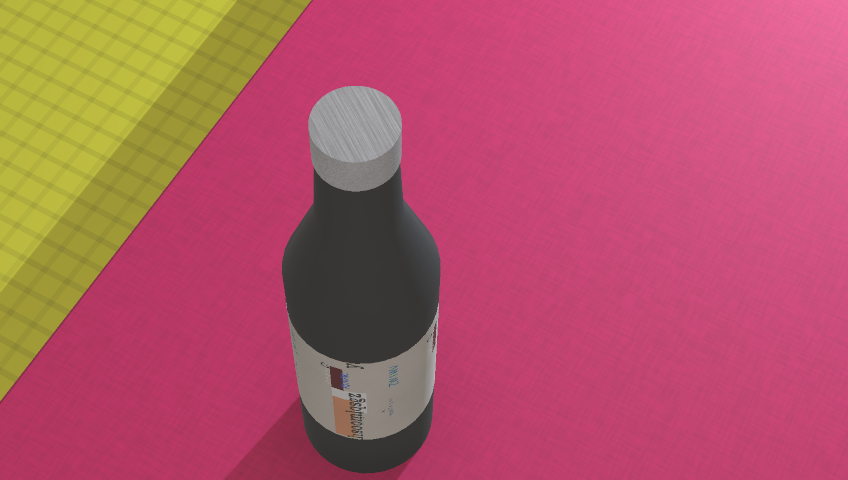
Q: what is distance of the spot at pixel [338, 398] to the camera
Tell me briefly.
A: 22.3 inches or so.
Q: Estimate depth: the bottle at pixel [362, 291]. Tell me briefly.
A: 19.7 inches or so.
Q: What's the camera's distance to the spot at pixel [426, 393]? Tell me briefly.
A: 23.4 inches or so.
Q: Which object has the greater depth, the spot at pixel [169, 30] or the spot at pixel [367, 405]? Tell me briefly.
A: the spot at pixel [169, 30]
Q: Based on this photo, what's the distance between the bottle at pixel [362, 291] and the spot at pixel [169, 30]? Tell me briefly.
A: Around 49.7 inches, point to point.
